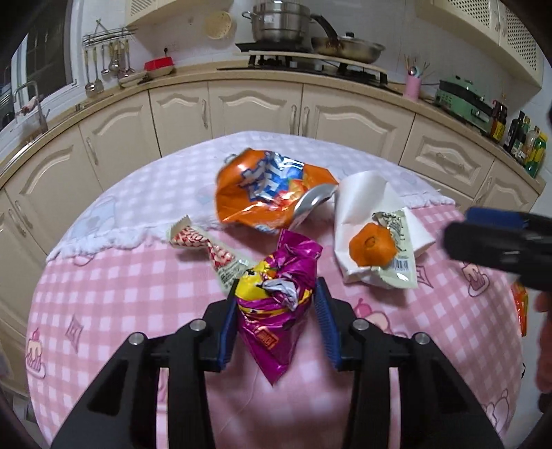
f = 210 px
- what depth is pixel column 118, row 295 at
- 12.9 centimeters
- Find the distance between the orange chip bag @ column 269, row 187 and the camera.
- 18.9 centimeters
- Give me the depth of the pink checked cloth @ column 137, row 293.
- 13.3 centimeters
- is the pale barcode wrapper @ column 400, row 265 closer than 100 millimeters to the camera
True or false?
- false
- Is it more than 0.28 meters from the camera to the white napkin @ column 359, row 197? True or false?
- false
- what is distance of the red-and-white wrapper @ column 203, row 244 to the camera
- 15.5 centimeters
